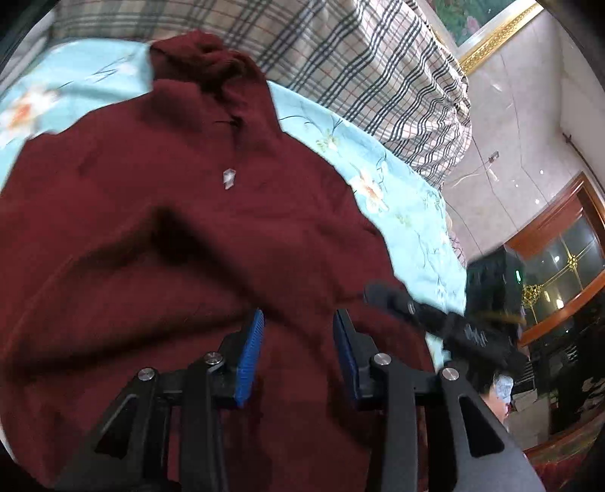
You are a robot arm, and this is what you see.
### I'd like to know the distance between point (171, 252) and the plaid blanket located at (340, 56).
445 millimetres.

### Looking at this photo, what's the depth of the plaid blanket located at (340, 56)?
322 millimetres.

### Under 400 millimetres from the camera, point (120, 155)?
Yes.

### Need depth of the pale blue floral bedsheet located at (400, 211) from the camera.
489 millimetres.

### What is the distance between the camera and point (373, 266)?
303 millimetres.

### Range to point (317, 69)?
340 millimetres.

### I'm checking: point (385, 153) further than 200 millimetres from the camera?
Yes.

### Tell me if point (171, 252) is beyond 400 millimetres from the camera.
No.

